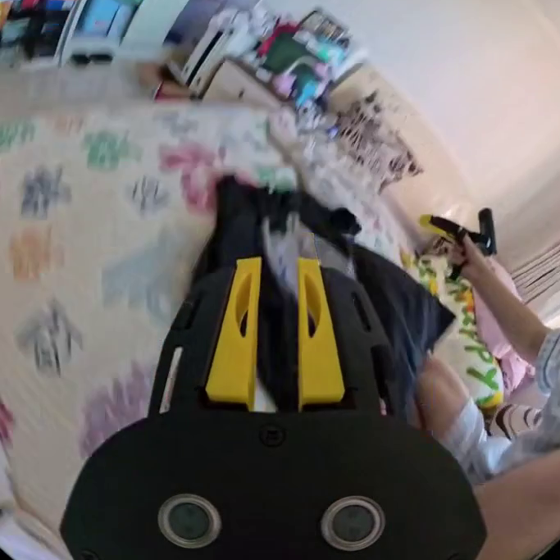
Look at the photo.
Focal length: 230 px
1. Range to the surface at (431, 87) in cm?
106.8 centimetres
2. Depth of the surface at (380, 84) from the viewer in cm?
117.7 centimetres
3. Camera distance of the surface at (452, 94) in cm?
103.6 centimetres
